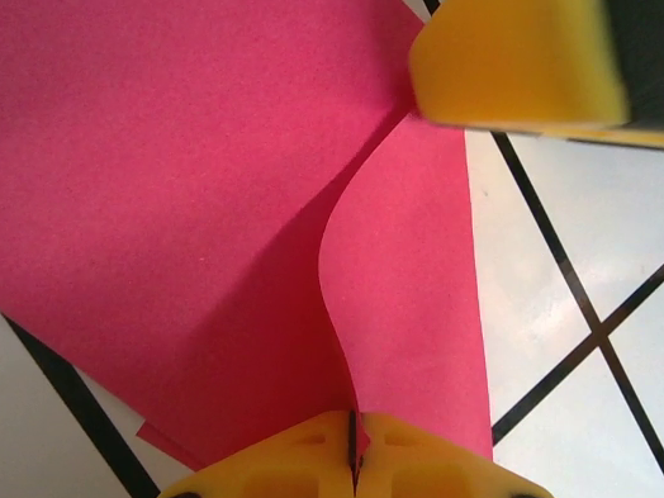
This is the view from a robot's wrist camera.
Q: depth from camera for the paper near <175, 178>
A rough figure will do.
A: approximately 89 mm
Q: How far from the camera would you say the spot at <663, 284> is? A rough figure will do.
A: approximately 131 mm
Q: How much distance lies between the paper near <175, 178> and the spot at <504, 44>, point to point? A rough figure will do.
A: approximately 58 mm
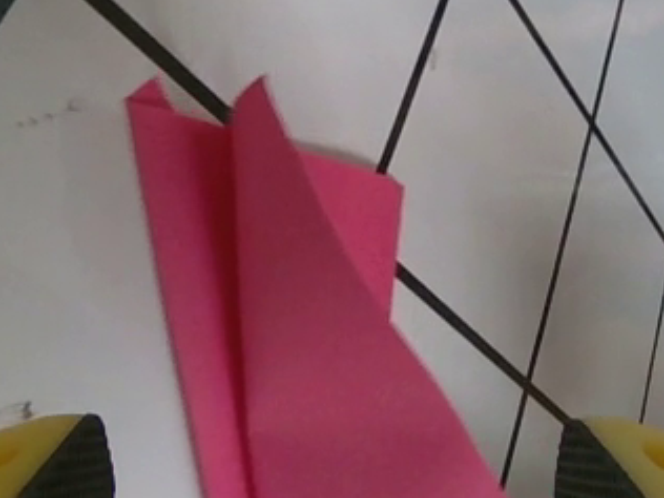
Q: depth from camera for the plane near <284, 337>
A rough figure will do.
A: approximately 164 mm
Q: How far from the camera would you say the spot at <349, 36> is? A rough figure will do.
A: approximately 194 mm
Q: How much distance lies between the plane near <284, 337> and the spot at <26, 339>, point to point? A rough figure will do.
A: approximately 49 mm
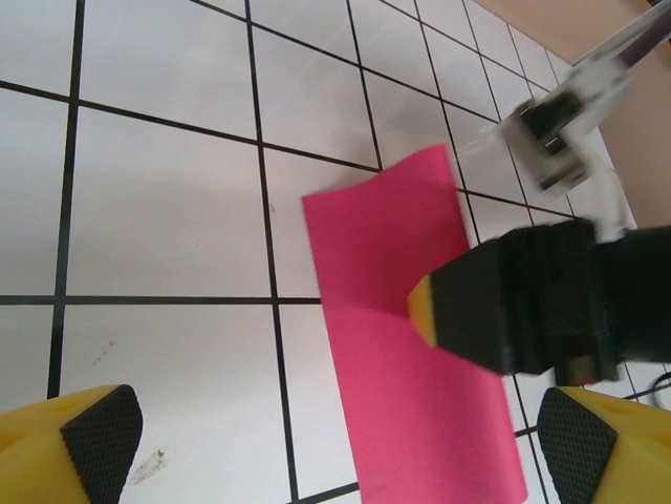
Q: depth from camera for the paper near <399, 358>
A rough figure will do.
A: approximately 232 mm
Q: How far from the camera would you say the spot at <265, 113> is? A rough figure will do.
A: approximately 269 mm
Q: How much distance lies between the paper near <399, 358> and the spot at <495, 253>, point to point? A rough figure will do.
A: approximately 90 mm
